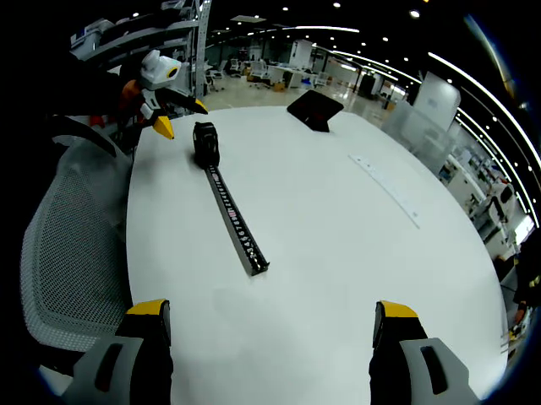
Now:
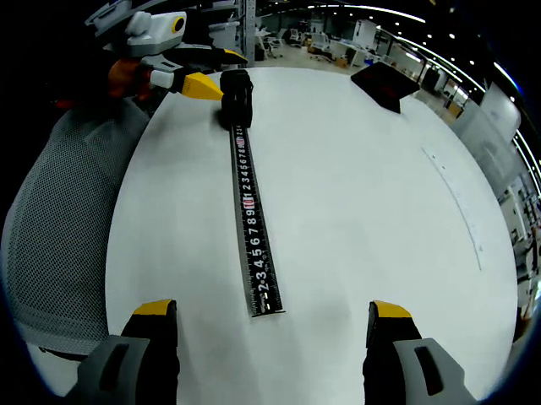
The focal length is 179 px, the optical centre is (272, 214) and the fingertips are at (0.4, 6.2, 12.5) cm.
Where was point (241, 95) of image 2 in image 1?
[211, 144]
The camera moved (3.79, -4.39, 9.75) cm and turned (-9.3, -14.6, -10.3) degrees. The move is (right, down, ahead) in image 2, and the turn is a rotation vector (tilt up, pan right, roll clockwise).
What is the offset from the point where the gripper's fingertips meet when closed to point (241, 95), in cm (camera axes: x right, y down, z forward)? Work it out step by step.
Same point in image 1: (211, 144)
Lens distortion: large, but it mostly cancels out here
With the camera's turn undone = (211, 144) rotated by (9.3, 14.6, 10.3) degrees = (272, 106)
Shift in x = 272 - 241 = 31 px
Pixels from centre = 272 - 272 = 0 px
Depth = (focal length * move right - pixels from centre * move ahead) / shift = (179 * 3.79 - 0 * 9.75) / 31 = (678.41 - 0) / 31 = 678.41 / 31 = 21.9 cm
Right of the camera ≈ -4.6 cm
Down from the camera ≈ -17.6 cm
Offset = (right, down, depth) - fingertips = (-4.6, -17.6, 21.9) - (0.4, 6.2, 12.5) = (-5.0, -23.8, 9.4) cm
Between the fingers? no
